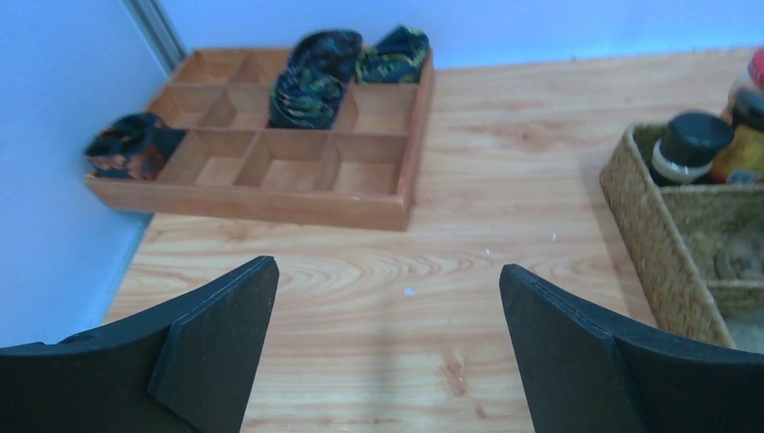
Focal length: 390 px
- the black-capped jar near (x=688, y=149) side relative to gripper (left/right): right
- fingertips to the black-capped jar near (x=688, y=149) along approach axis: 145 mm
